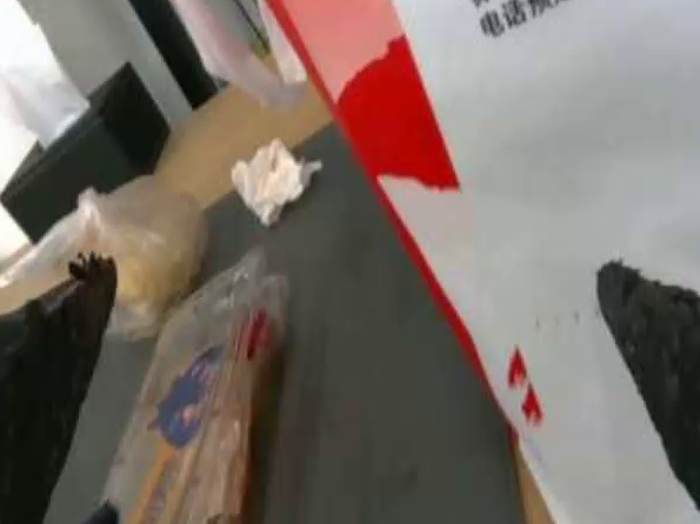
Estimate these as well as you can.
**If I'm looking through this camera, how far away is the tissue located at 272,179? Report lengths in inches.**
approx. 19.1 inches

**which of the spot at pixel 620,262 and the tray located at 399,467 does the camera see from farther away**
the tray located at 399,467

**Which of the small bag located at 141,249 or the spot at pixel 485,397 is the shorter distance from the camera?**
the spot at pixel 485,397

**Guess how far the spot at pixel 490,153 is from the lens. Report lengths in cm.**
approx. 13.8 centimetres

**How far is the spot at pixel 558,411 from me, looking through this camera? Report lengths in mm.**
approx. 168 millimetres

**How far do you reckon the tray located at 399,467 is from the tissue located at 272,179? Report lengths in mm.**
approx. 262 millimetres

